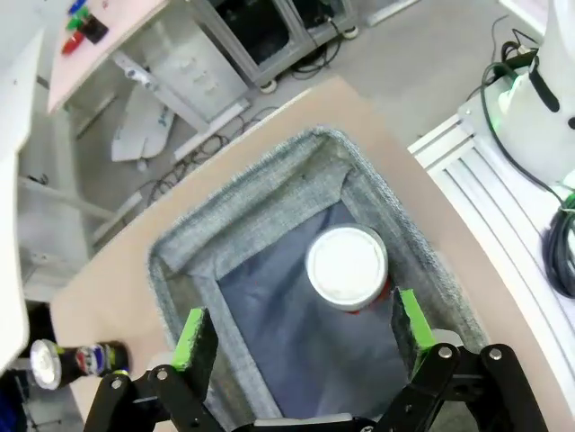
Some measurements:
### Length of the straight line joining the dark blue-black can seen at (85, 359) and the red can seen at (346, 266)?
32.3 centimeters

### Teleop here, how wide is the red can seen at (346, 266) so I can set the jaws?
4.8 centimeters

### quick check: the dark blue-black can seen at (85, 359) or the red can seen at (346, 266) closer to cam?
the red can

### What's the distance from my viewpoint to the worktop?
40.9 centimeters

